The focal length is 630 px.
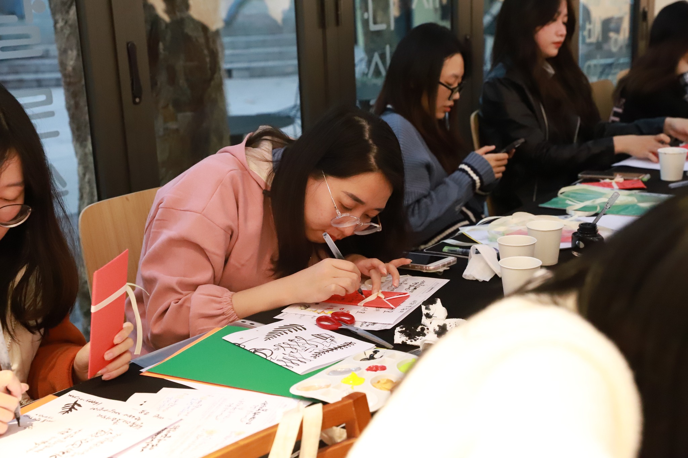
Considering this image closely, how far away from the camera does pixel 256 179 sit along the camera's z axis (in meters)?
1.60

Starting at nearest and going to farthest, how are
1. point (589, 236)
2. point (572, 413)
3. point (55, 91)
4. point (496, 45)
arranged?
1. point (572, 413)
2. point (589, 236)
3. point (55, 91)
4. point (496, 45)

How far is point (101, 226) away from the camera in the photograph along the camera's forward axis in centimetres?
173

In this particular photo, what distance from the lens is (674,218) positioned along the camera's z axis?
358 mm

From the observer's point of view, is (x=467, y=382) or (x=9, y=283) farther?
(x=9, y=283)

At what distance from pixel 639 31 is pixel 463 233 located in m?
4.91

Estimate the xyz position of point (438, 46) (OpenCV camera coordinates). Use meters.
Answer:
(0.37, -0.71, 2.43)

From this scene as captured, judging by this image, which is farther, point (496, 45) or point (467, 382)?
point (496, 45)

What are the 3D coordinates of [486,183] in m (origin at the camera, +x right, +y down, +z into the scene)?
(0.55, -0.18, 2.42)

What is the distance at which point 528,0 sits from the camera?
9.70 ft

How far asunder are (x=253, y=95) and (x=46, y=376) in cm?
195

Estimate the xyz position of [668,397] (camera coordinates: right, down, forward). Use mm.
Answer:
(183, 95, 353)

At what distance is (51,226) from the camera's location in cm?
127

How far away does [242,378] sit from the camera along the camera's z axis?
1044 mm

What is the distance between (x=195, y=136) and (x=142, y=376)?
180 cm

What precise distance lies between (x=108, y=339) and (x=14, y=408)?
190 millimetres

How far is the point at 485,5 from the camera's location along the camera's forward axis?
13.7 feet

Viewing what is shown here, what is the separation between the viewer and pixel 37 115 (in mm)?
2240

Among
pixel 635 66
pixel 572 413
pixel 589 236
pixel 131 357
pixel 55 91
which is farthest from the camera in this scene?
pixel 635 66

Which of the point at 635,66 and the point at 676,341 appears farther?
the point at 635,66

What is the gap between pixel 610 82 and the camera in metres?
4.52

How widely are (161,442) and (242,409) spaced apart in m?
0.13

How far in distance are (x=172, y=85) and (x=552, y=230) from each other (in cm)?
173
